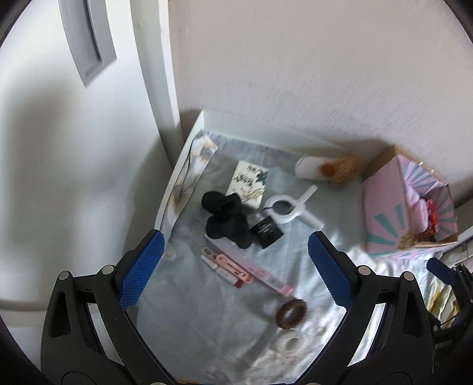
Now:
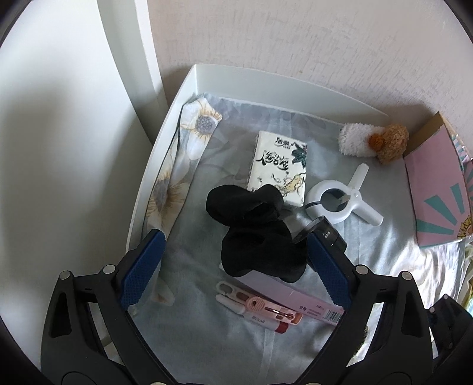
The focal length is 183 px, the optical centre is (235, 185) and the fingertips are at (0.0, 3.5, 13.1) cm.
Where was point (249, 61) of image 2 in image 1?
[238, 111]
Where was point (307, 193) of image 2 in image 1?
[265, 201]
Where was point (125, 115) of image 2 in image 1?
[154, 140]
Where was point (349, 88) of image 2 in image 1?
[311, 129]
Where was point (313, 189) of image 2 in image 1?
[268, 199]
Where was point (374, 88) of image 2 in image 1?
[331, 128]
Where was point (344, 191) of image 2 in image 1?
[291, 202]
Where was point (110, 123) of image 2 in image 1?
[145, 145]
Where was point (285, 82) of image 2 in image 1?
[262, 125]
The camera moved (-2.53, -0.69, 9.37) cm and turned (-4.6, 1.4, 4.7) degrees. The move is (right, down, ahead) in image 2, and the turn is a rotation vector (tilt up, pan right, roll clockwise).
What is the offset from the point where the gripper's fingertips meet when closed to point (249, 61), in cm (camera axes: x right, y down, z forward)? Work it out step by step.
Same point in image 1: (238, 111)
Lens distortion: too large to triangulate
Depth ≈ 15.2 cm
Right of the camera ≈ 1.3 cm
Down from the camera ≈ -12.4 cm
Offset = (right, down, depth) − fingertips = (1.3, -12.4, 15.2) − (0.0, 3.5, 13.1) = (1.3, -15.9, 2.1) cm
Between the fingers? no
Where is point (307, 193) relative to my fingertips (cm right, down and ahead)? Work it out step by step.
Same point in image 1: (265, 201)
Lens distortion: too large to triangulate
Depth ≈ 14.0 cm
Right of the camera ≈ 5.9 cm
Down from the camera ≈ 0.7 cm
Offset = (right, down, depth) − fingertips = (5.9, 0.7, 14.0) − (0.0, 3.5, 13.1) = (5.9, -2.8, 0.9) cm
Between the fingers? no
